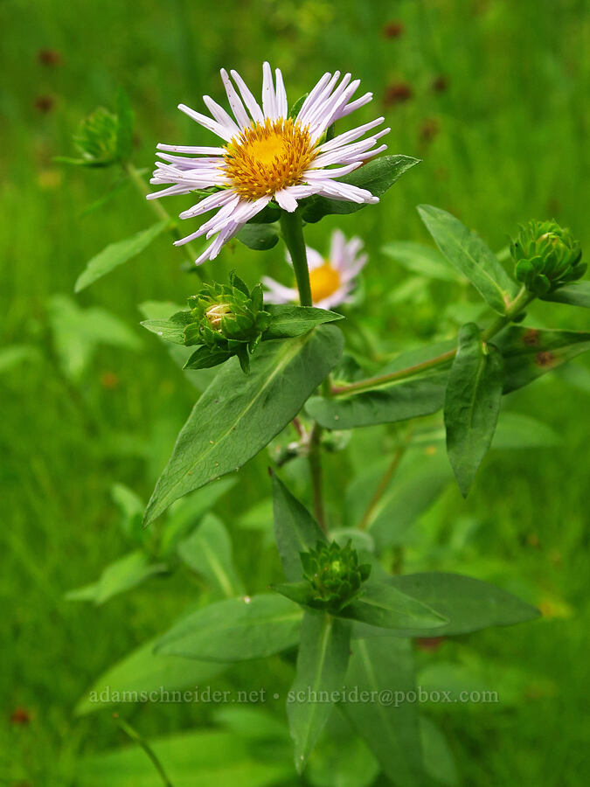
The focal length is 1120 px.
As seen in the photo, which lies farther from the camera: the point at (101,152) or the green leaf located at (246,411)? point at (101,152)
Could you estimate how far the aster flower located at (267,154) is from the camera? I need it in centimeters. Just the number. 19.3
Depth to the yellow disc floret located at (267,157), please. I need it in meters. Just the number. 0.192
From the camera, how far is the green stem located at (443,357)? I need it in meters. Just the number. 0.218
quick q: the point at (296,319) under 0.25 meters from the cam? Yes
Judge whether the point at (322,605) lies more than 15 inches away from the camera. No
